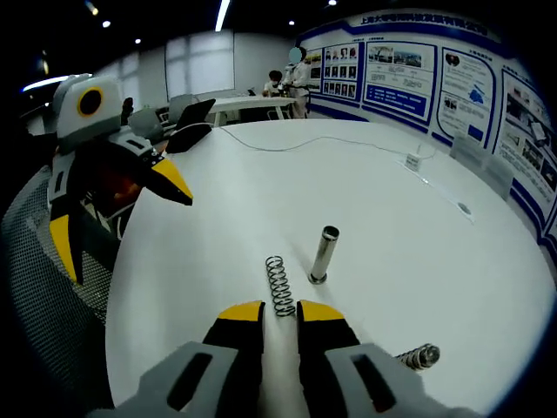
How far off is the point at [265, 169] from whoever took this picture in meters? 0.315 meters
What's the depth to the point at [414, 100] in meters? 1.434 meters
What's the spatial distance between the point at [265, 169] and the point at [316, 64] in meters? 4.061 meters
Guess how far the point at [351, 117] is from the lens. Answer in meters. 2.635 meters
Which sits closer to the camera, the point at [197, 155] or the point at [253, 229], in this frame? the point at [253, 229]
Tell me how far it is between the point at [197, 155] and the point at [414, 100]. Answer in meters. 2.406 meters
